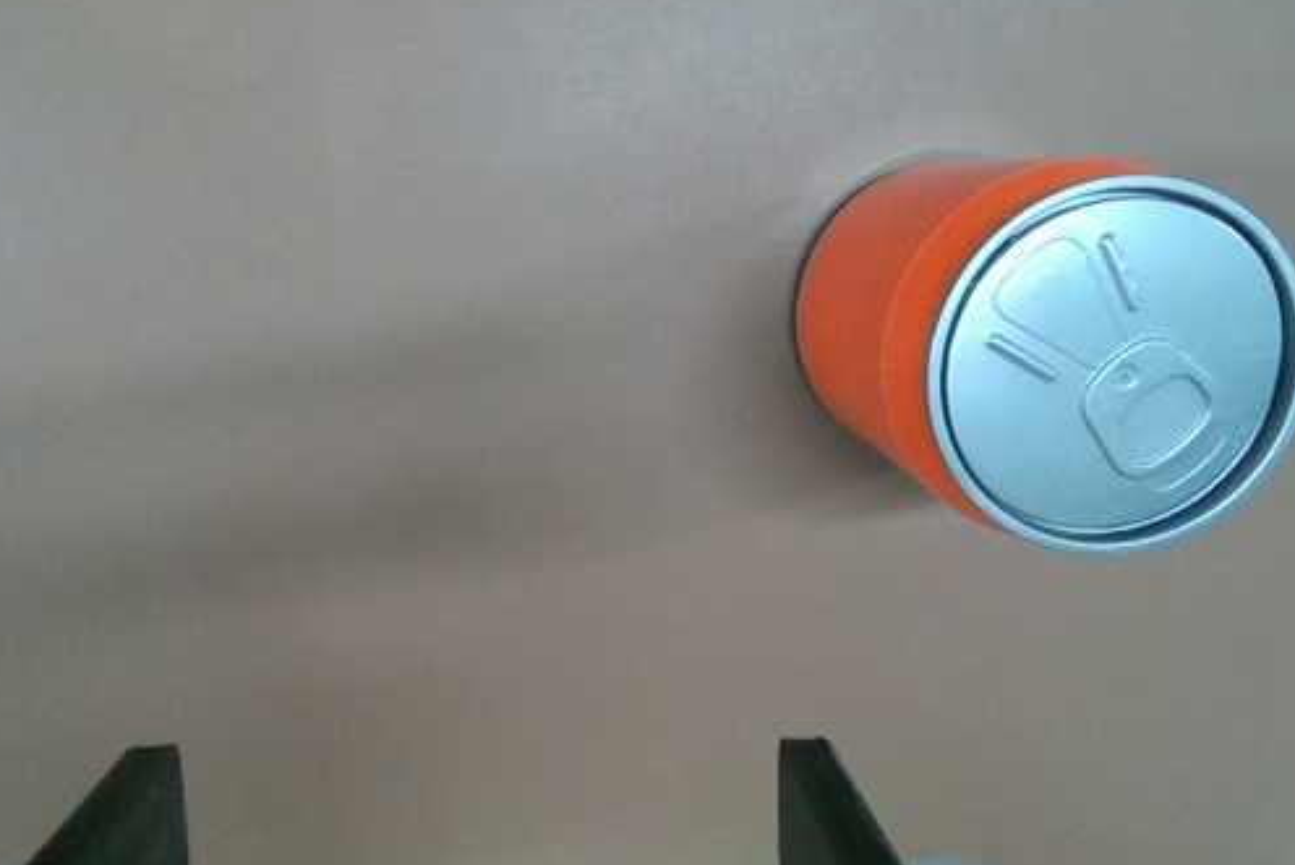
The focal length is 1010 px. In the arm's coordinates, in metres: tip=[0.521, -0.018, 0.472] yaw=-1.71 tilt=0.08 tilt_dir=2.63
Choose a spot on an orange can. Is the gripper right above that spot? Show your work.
Orange can: pixel (1053, 354)
Spot straight below the gripper: (547, 338)
Gap right in the picture ≈ 0.220 m
Gap up in the picture ≈ 0.020 m
Picture right, in the arm's axes = (cos(yaw), sin(yaw)) = (cos(-1.71), sin(-1.71)) = (-0.139, -0.990)
Picture up, in the arm's axes = (-sin(yaw), cos(yaw)) = (0.990, -0.139)
Move = gap right * picture right + gap up * picture up = 0.220 * (-0.139, -0.990) + 0.020 * (0.990, -0.139) = (-0.011, -0.221) m
Target = tip + move = (0.521, -0.018) + (-0.011, -0.221) = (0.510, -0.239) m
Length of the move = sqrt((-0.011)^2 + (-0.221)^2) = 0.221 m
Lined up (within 0.02 m)? 0.221 >= 0.02, so no
